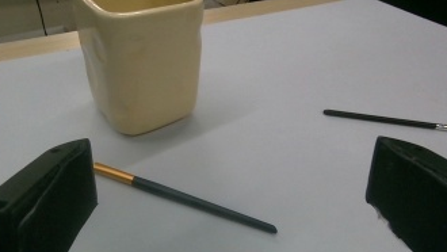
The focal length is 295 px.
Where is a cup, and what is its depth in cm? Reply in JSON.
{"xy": [138, 49], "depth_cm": 20.3}
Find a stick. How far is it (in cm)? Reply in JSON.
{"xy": [186, 198], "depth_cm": 21.3}
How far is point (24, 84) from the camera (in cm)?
30.7
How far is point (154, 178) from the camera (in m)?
0.230
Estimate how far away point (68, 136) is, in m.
0.257
